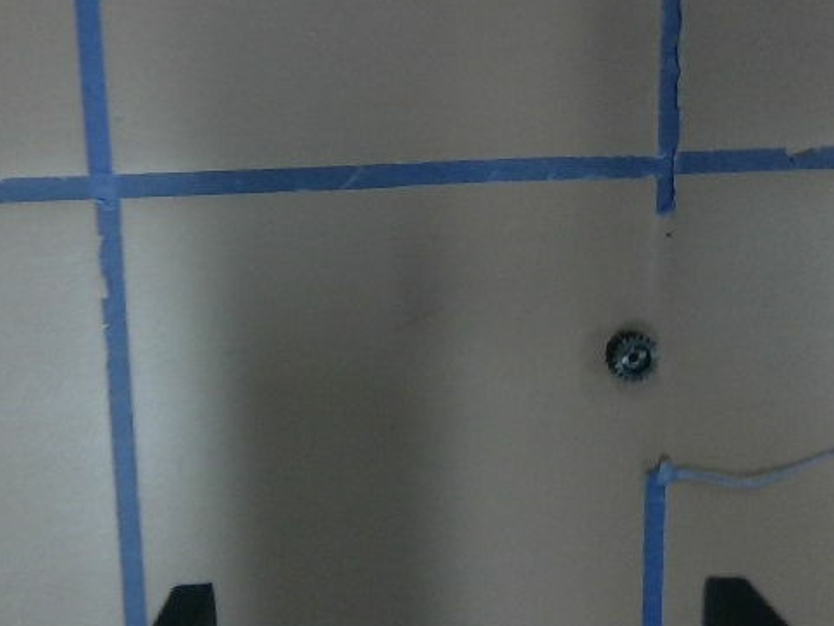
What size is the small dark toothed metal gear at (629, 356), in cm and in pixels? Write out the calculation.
True size: about 2.3 cm
Endpoints: (605, 356), (657, 356)
Size in the image = 657 - 605 = 52 px
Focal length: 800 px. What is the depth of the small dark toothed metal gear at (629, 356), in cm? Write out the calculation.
Distance from the camera = focal length * true size / size in the image = 800 * 2.3 / 52 = 35.4 cm
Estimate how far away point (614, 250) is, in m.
0.359
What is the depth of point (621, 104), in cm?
34.9
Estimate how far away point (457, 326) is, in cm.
35.8
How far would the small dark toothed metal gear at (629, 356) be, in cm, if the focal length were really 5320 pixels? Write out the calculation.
Distance from the camera = focal length * true size / size in the image = 5320 * 2.3 / 52 = 235.3 cm
